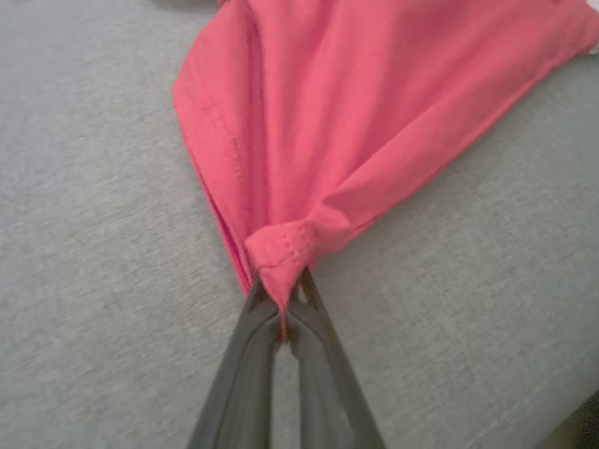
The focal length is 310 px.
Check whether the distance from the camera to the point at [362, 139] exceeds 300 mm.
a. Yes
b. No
b
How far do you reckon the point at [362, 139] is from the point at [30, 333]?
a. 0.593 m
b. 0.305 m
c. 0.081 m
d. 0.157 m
d
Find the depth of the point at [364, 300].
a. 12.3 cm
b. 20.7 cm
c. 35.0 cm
a
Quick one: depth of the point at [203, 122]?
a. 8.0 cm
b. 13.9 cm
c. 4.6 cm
b
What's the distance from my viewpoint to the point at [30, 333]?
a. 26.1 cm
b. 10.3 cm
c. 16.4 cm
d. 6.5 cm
b
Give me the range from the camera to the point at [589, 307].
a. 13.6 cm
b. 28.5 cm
a
